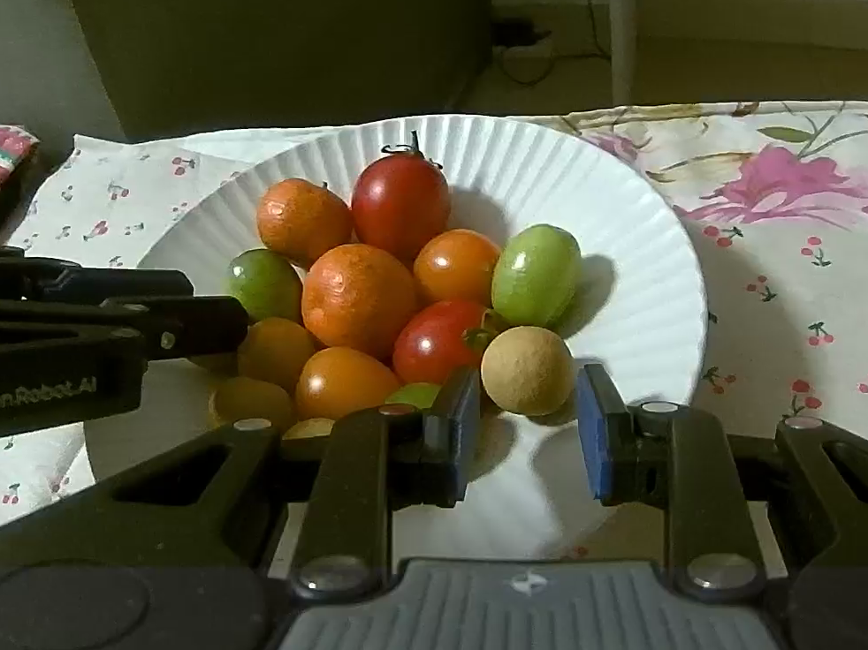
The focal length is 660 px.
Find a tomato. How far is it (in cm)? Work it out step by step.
Position in the image: (400, 203)
Edge pixels: (368, 166), (436, 234)
Size in pixels = √((436 − 368)² + (234 − 166)²) = 96 px
Real size ≈ 3.7 cm
Depth = focal length × real size ÷ size in pixels = 660 × 3.7 ÷ 96 = 25.4 cm
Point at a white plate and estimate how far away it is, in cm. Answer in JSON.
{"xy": [636, 319], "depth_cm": 19.9}
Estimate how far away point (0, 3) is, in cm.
31.4
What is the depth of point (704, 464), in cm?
7.8
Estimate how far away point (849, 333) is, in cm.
22.9
